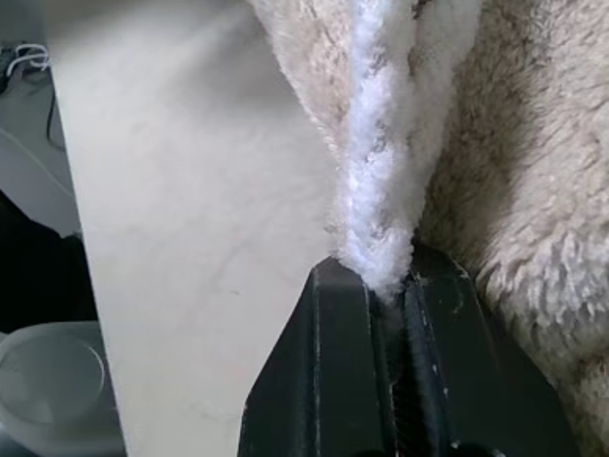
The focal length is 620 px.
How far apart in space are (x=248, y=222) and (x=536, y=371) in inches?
4.31

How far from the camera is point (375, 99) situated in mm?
76

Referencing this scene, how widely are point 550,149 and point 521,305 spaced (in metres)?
0.020

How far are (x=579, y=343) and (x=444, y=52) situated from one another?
1.63 inches

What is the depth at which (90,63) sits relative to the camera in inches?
9.29

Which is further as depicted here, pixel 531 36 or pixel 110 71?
pixel 110 71

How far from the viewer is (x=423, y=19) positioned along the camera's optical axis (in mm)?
83

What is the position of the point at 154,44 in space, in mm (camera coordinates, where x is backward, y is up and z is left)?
(-220, 65, 53)

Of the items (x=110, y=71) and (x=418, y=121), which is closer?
(x=418, y=121)

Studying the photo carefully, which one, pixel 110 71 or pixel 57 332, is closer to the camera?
pixel 110 71

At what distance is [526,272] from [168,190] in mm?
131

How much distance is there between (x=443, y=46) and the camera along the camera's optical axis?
0.083m

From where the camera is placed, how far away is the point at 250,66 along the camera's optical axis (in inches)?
7.36

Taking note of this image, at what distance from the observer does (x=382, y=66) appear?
3.00 inches

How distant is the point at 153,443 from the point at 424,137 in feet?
0.342

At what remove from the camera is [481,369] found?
63 mm

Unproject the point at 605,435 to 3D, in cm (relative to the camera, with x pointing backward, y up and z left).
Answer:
(-7.0, -2.4, -3.4)

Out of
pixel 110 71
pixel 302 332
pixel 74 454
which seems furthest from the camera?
pixel 74 454

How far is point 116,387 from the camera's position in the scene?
0.160m

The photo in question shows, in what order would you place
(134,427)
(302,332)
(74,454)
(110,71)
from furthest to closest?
(74,454)
(110,71)
(134,427)
(302,332)

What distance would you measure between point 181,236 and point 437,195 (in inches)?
3.99

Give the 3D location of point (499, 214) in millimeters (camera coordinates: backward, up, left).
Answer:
(-79, 2, -25)

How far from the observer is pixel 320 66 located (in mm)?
149
